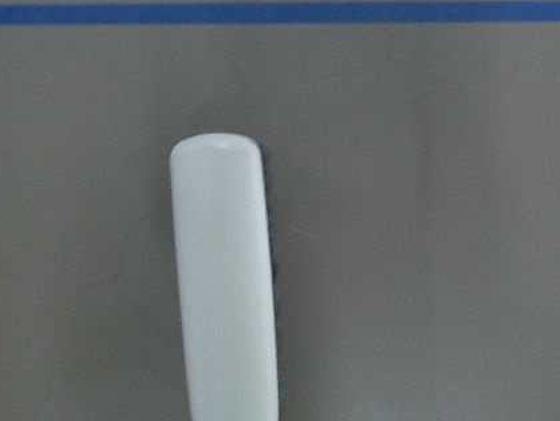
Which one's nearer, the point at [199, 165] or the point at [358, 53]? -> point at [199, 165]
